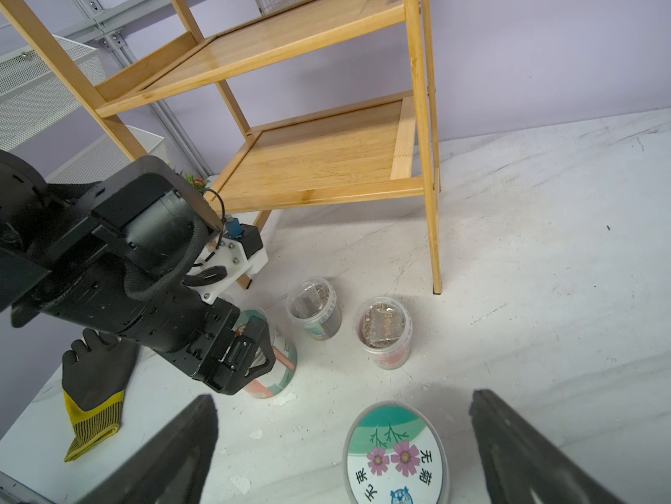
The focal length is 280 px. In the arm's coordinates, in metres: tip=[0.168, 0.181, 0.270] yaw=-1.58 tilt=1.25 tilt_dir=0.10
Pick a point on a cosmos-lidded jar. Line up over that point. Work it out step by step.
Cosmos-lidded jar: pixel (397, 454)
Going straight down, the gripper lands at: (417, 482)
Error right in the image ≈ -0.013 m
Error up in the image ≈ 0.017 m
Image right, in the arm's axes = (cos(yaw), sin(yaw)) = (cos(-1.58), sin(-1.58)) = (-0.009, -1.000)
Image up, in the arm's axes = (-sin(yaw), cos(yaw)) = (1.000, -0.009)
Move = error right × image right + error up × image up = -0.013 × (-0.009, -1.000) + 0.017 × (1.000, -0.009) = (0.017, 0.013) m
Target = tip + move = (0.168, 0.181) + (0.017, 0.013) = (0.185, 0.194) m
Distance to move = √(0.017² + 0.013²) = 0.021 m
Lined up before the move (within 0.02 m)? 0.021 ≥ 0.02, so no
